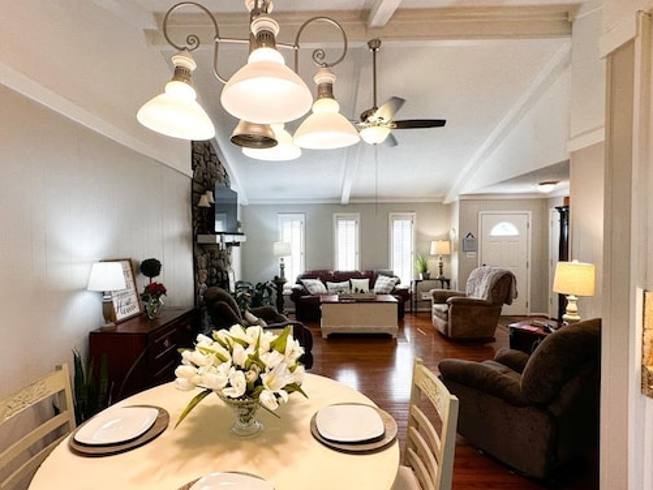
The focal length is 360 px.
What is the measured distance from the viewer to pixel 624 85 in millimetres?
1644

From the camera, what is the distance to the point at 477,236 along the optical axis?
7173 mm

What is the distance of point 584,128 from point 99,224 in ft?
13.6

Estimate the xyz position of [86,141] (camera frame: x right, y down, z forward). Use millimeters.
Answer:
(-1738, -745, 2538)

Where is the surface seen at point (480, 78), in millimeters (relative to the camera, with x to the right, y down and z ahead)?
(1740, -1887, 4221)

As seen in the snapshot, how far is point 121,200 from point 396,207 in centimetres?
614

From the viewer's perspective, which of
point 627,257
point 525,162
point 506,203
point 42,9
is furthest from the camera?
point 506,203

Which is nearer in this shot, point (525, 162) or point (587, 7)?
point (587, 7)

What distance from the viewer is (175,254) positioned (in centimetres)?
416

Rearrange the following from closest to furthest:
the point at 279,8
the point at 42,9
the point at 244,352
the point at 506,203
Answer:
the point at 244,352 → the point at 42,9 → the point at 279,8 → the point at 506,203

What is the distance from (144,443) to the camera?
1.16m

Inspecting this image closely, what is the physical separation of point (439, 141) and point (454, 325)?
2780mm

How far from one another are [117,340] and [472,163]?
5.89 metres

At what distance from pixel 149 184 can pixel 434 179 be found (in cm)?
532

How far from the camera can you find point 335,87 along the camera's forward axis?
4165mm

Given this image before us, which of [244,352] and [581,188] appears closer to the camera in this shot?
[244,352]

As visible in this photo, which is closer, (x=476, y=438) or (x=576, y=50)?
(x=476, y=438)

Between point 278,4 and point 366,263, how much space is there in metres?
5.93

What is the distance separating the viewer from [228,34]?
3.08m

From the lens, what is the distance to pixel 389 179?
277 inches

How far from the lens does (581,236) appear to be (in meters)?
3.47

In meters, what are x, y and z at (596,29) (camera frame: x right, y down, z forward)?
(2.19, -1.75, 3.07)

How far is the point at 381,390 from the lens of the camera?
11.7ft
